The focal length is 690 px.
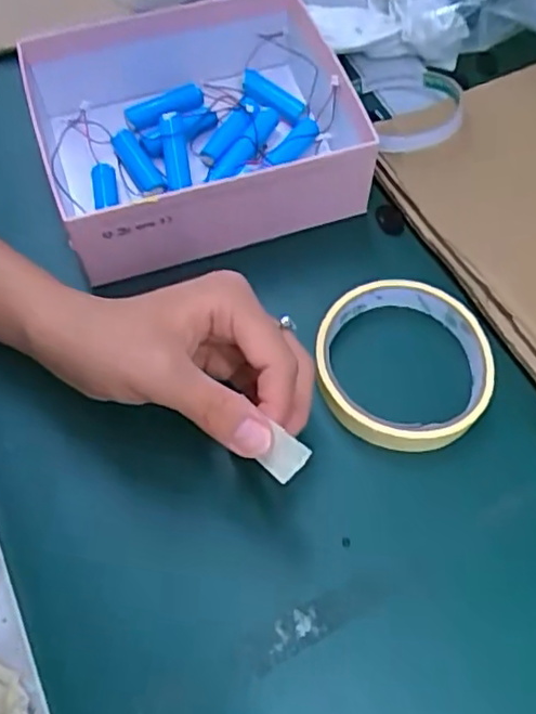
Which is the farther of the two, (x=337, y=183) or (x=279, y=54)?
(x=279, y=54)

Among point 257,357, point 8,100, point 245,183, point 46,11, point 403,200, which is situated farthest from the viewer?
point 46,11

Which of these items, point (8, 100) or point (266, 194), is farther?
point (8, 100)

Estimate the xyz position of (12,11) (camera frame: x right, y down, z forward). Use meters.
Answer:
(-0.210, -0.284, 0.566)

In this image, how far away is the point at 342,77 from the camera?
38.4cm

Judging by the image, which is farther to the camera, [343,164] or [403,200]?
[403,200]

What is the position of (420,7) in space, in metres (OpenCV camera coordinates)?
(0.103, -0.237, 0.462)

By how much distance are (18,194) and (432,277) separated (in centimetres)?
28.1

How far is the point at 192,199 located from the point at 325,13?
0.231m

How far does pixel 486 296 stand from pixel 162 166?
0.671 feet

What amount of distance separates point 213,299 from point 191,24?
0.782 feet

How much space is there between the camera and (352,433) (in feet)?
1.119

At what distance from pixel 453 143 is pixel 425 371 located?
151 mm

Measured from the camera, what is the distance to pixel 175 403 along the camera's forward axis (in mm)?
273

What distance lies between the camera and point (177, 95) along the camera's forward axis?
17.24 inches

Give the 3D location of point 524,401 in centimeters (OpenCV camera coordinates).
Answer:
(12.8, 2.2, 34.5)

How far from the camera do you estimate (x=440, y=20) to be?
1.461 ft

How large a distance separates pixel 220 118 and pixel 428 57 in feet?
0.506

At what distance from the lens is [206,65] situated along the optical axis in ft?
1.454

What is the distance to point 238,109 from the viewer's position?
0.424m

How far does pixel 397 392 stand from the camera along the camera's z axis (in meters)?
0.392

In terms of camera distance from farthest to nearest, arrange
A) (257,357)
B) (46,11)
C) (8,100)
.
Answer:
(46,11)
(8,100)
(257,357)

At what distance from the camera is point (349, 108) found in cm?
39.7
